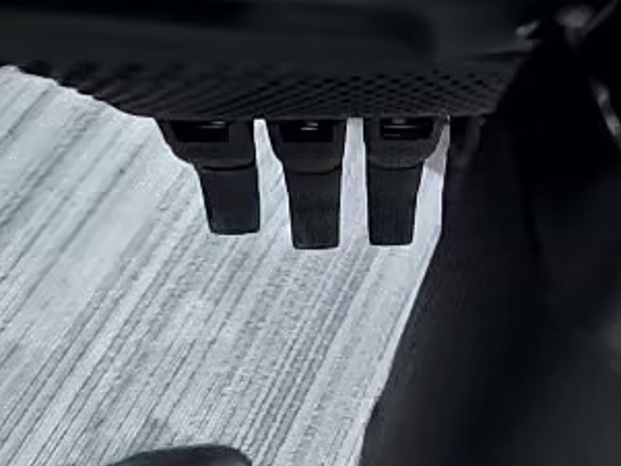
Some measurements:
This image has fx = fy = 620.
Say which is more distant from the camera: pixel (x=312, y=64) or pixel (x=184, y=279). Tell me briefly. Answer: Pixel (x=184, y=279) sits farther back.
Say which is more distant from the camera: pixel (x=246, y=95) or pixel (x=19, y=343). Tell me briefly. Answer: Pixel (x=19, y=343) sits farther back.
Say which is more distant from the camera: pixel (x=170, y=46) or pixel (x=118, y=335). Tell me briefly. Answer: Pixel (x=118, y=335) sits farther back.
How far apart, point to point, are pixel (x=547, y=403) and pixel (x=184, y=279) (cm)? Roughly is fine. Tell me briefly. Answer: Around 61 cm.
Guess how far pixel (x=547, y=403) is from the lens. Measure in cm. Roughly is fine. Tell me briefly. Answer: I'd estimate 6 cm.
what's the real distance pixel (x=19, y=343) to pixel (x=246, y=95)
Measure in cm. Roughly is fine. Tell me briefly. Answer: It comes to 60 cm.
